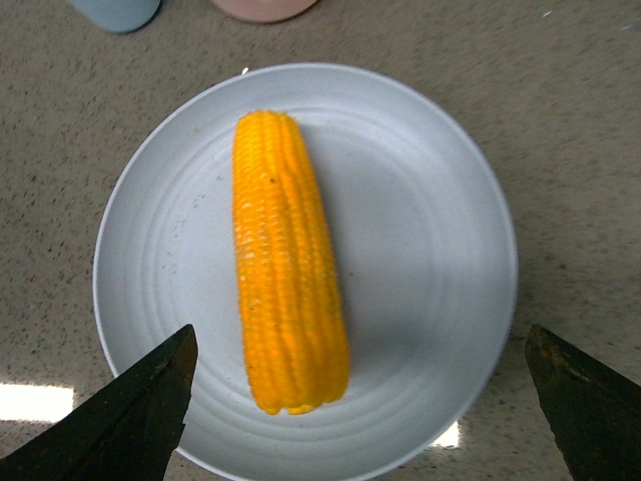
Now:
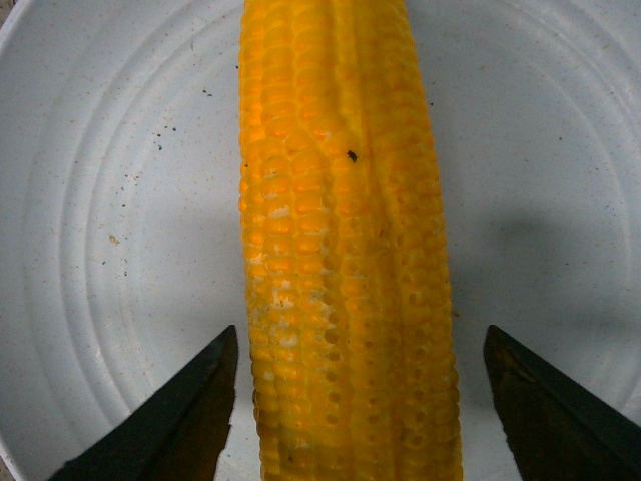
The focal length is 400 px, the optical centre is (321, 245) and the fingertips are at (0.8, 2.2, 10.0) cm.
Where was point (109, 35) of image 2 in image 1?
[176, 155]
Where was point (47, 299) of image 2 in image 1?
[133, 285]
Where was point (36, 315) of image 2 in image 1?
[127, 293]
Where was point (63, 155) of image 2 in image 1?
[149, 211]
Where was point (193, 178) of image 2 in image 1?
[211, 219]
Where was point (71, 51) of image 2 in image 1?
[159, 163]
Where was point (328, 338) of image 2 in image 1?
[264, 249]
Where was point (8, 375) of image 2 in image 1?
[111, 321]
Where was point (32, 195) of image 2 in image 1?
[132, 231]
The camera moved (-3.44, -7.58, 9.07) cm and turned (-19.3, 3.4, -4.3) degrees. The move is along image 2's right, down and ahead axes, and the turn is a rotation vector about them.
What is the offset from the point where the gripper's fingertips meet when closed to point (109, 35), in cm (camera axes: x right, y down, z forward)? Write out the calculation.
Match in image 1: (176, 155)
Lens distortion: small
With the camera's turn undone = (176, 155) rotated by (19.3, -3.4, 4.3) degrees = (137, -24)
Shift in y = -24 - 35 = -59 px
Pixels from centre = -24 - 245 = -269 px
Depth = (focal length · move down - pixels from centre · move ahead) / shift = (400 · (-7.58) - (-269) · 9.07) / (-59) = (-3032 - (-2439.83)) / (-59) = -592.17 / (-59) = 10.0 cm
Right of the camera = (x - centre x) · depth / focal length = (109 - 321) · 10.0 / 400 = -5.3 cm
Down from the camera = (y - centre y) · depth / focal length = (35 - 245) · 10.0 / 400 = -5.2 cm
Offset = (right, down, depth) - fingertips = (-5.3, -5.2, 10.0) - (0.8, 2.2, 10.0) = (-6.1, -7.4, 0.0) cm
Would closing now pinch that exact spot? no
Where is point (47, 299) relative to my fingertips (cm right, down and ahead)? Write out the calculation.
Match in image 1: (133, 285)
Lens distortion: small
With the camera's turn undone = (133, 285) rotated by (19.3, -3.4, 4.3) degrees = (99, 131)
Shift in y = 131 - 299 = -168 px
Pixels from centre = 131 - 245 = -114 px
Depth = (focal length · move down - pixels from centre · move ahead) / shift = (400 · (-7.58) - (-114) · 9.07) / (-168) = (-3032 - (-1033.98)) / (-168) = -1998.02 / (-168) = 11.9 cm
Right of the camera = (x - centre x) · depth / focal length = (47 - 321) · 11.9 / 400 = -8.2 cm
Down from the camera = (y - centre y) · depth / focal length = (299 - 245) · 11.9 / 400 = 1.6 cm
Offset = (right, down, depth) - fingertips = (-8.2, 1.6, 11.9) - (0.8, 2.2, 10.0) = (-9.0, -0.6, 1.9) cm
Would closing now pinch that exact spot? no
